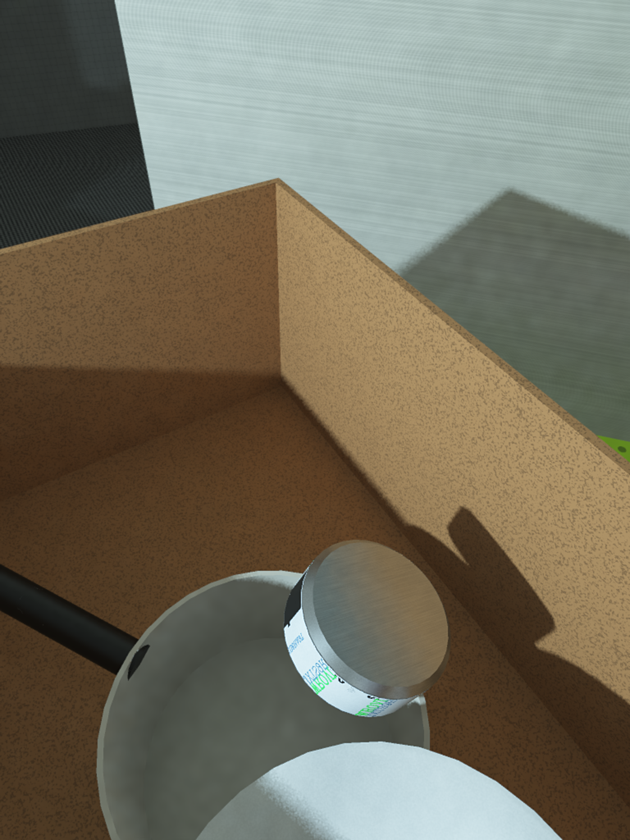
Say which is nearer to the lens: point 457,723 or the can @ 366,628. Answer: the can @ 366,628
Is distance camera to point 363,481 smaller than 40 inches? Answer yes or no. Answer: yes
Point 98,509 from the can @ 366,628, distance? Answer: 11.8 inches
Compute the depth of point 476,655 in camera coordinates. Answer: 16.6 inches
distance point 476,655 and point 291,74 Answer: 26.3 inches
